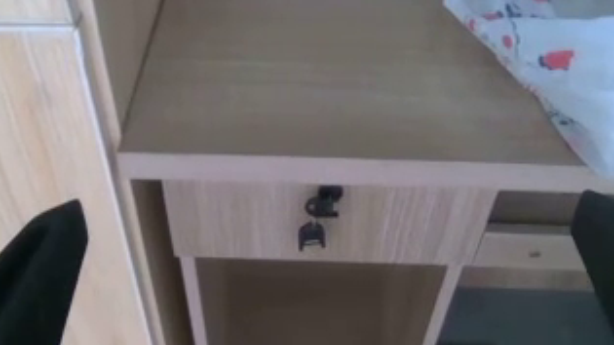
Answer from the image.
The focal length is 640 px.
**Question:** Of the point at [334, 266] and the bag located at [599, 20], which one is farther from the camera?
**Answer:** The point at [334, 266].

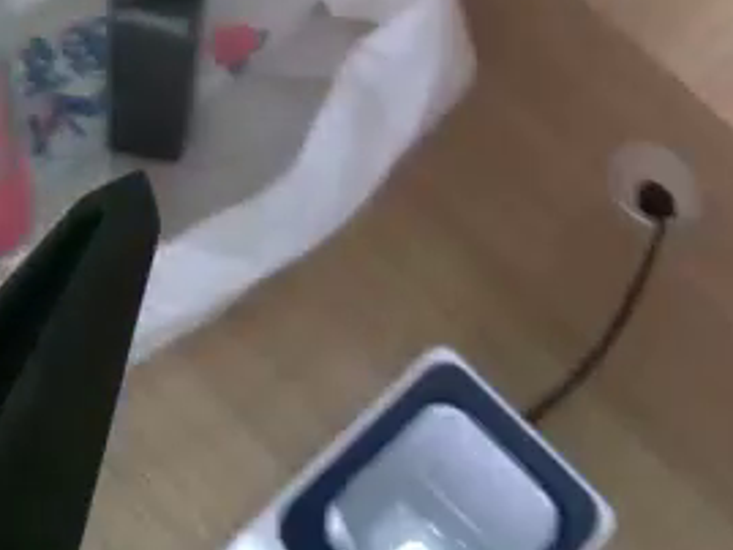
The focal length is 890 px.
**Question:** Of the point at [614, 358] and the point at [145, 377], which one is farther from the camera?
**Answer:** The point at [614, 358].

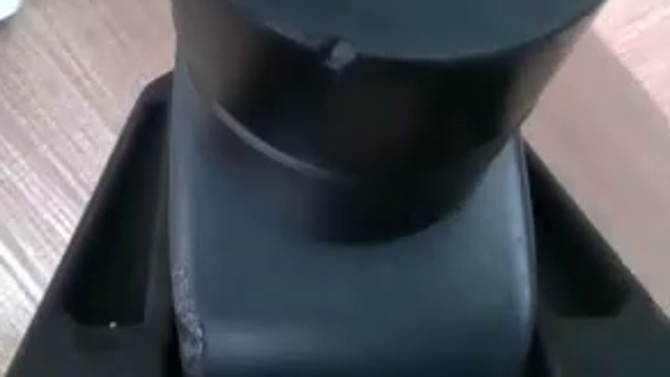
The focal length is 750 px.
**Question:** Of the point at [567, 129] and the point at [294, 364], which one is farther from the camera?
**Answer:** The point at [567, 129].

